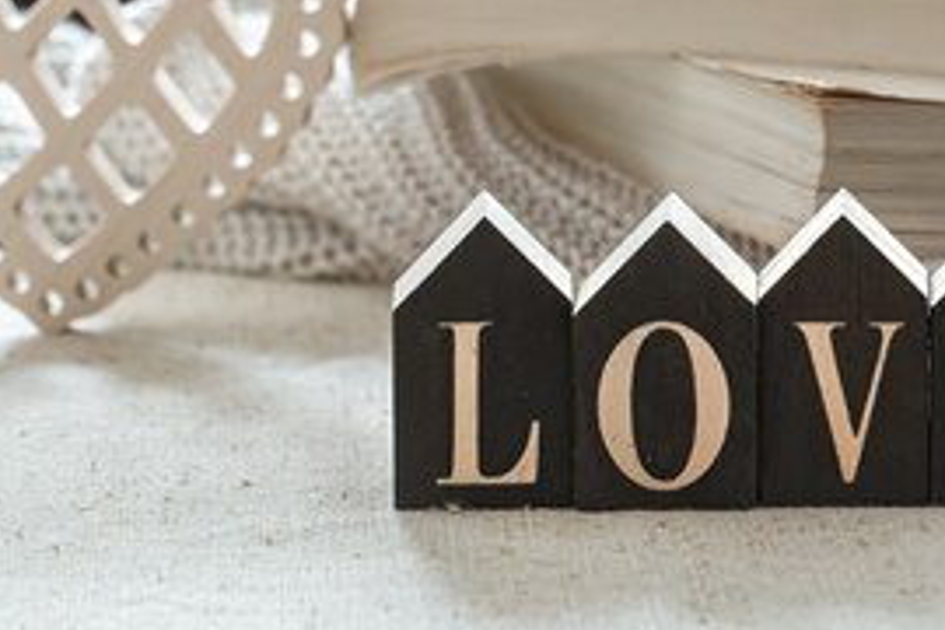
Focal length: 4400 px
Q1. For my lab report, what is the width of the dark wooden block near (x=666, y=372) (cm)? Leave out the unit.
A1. 3.4

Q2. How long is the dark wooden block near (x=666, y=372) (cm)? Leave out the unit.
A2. 5.8

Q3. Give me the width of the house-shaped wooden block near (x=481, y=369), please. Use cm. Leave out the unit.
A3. 3.3

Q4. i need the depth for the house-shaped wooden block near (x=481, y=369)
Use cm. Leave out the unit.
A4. 83.3

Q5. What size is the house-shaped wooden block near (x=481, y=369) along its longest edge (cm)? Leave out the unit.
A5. 5.9

